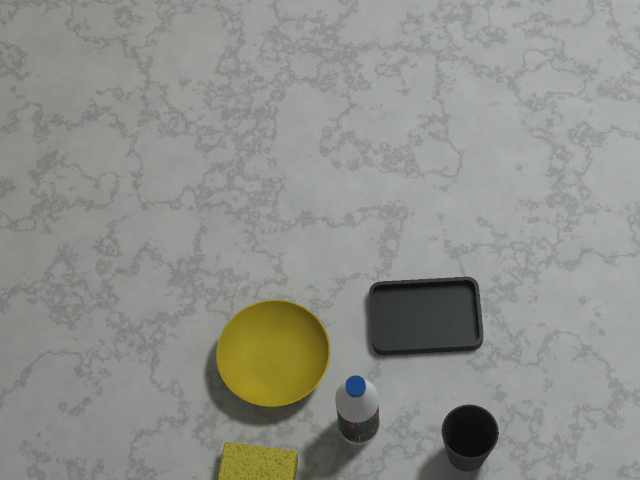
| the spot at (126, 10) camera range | 2.45m |
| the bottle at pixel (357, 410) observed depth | 1.92m |
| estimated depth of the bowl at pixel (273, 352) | 2.12m |
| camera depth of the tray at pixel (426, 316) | 2.14m |
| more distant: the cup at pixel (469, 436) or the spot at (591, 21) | the spot at (591, 21) |
